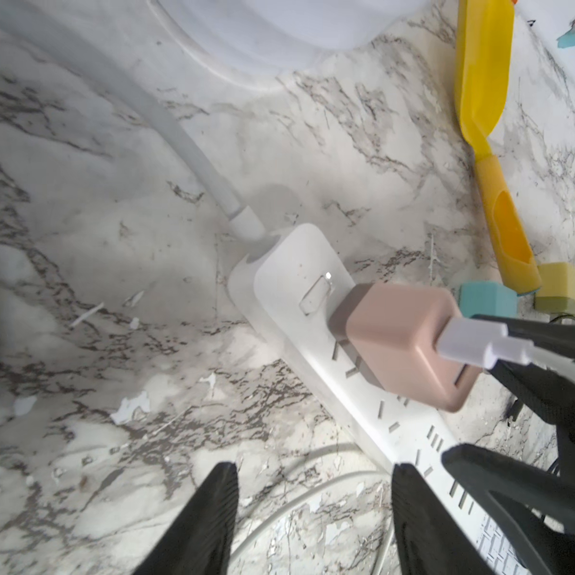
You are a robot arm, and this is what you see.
1. From the tips of the fingers, how far forward along the approach axis is the yellow trowel at (x=489, y=75)?
0.214 m.
2. What is the Euclidean distance from the gripper fingertips to the pink USB adapter at (x=400, y=338)?
0.049 m.
3. What's the offset between my fingertips and the white power strip at (x=295, y=279), per axis of my own frame?
Left 0.006 m / up 0.035 m / forward 0.054 m.
4. does the gripper need to shift left to line up with the yellow trowel at (x=489, y=75)
(Y/N)
N.
